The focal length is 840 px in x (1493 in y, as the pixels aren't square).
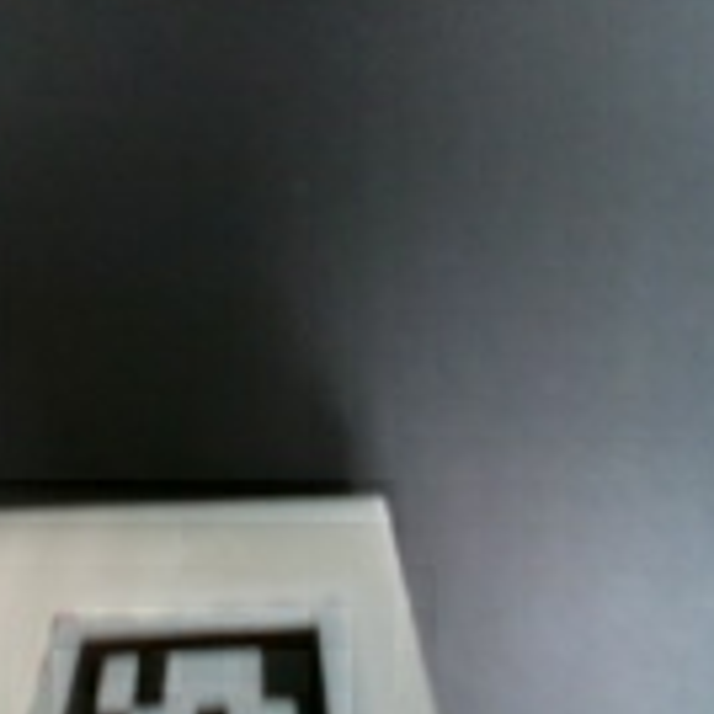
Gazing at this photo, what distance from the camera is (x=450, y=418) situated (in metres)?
0.089

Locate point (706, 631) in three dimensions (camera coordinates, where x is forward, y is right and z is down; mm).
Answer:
(96, 38, 17)

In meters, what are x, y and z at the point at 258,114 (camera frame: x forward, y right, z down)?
(0.082, -0.010, -0.013)

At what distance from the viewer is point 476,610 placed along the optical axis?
9.3 cm

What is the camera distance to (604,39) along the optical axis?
85mm

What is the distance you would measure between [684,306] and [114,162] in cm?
5.8

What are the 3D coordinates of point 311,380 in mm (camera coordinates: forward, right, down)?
(87, -5, 1)

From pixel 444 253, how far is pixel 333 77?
0.60 inches

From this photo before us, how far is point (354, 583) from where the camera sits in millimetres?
77

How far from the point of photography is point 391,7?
0.082 meters

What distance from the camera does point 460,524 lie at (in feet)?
0.299

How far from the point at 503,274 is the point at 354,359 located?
0.052 feet

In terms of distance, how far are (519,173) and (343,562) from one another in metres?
0.028

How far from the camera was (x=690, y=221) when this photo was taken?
8.9 cm

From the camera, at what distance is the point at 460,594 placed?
3.64 inches

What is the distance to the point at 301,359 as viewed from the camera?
0.086 m

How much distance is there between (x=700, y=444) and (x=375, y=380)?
0.035m
